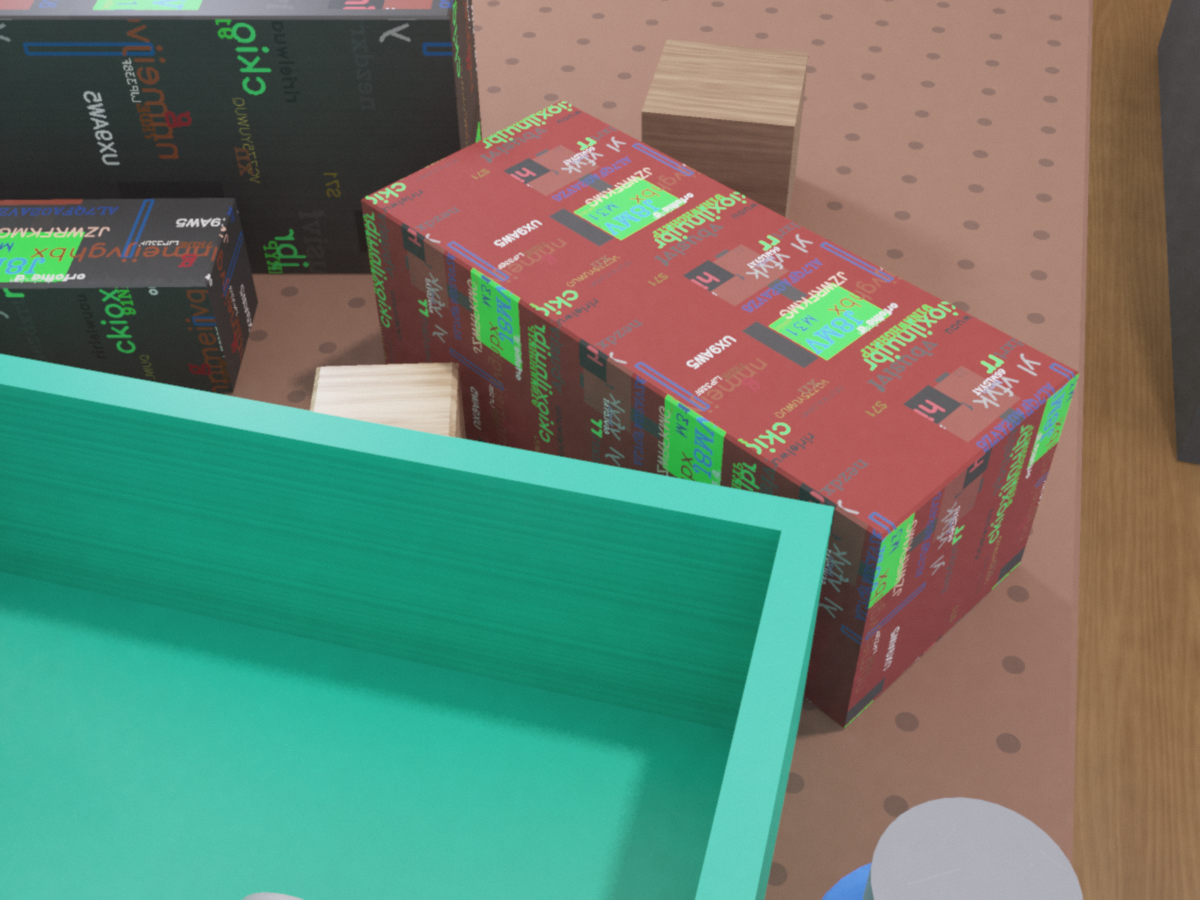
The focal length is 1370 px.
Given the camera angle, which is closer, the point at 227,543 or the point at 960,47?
the point at 227,543

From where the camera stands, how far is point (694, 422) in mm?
314

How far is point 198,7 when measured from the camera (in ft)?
1.335

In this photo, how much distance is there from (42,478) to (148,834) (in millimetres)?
90

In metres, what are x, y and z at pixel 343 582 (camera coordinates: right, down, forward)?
(-0.062, 0.032, 0.330)

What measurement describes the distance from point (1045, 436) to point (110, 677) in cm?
23.7

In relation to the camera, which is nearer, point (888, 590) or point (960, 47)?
point (888, 590)

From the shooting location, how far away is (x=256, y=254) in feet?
1.513

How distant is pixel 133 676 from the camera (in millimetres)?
342

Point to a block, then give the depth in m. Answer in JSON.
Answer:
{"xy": [730, 116], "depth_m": 0.444}

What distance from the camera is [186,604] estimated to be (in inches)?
13.95

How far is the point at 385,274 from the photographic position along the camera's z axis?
38.9cm

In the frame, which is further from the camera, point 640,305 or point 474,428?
point 474,428

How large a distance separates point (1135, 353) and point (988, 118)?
3.020 feet

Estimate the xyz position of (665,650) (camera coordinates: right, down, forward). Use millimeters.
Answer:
(15, 46, 315)

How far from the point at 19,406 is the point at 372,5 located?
0.543 feet

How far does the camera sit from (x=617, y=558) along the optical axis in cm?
29.8

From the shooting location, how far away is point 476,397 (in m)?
0.386
